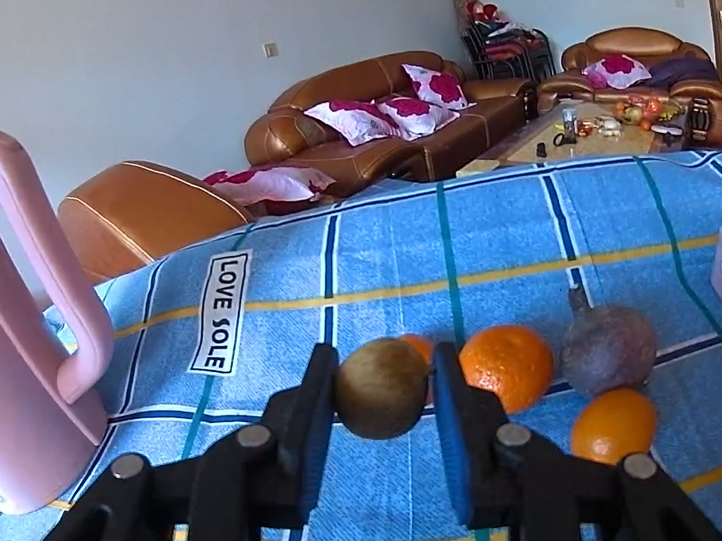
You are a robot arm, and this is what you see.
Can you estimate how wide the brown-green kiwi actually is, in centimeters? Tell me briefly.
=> The brown-green kiwi: about 2.4 cm.
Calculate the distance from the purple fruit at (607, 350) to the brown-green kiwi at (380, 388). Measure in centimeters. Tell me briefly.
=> It's about 11.4 cm.
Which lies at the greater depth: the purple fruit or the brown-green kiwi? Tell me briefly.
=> the purple fruit
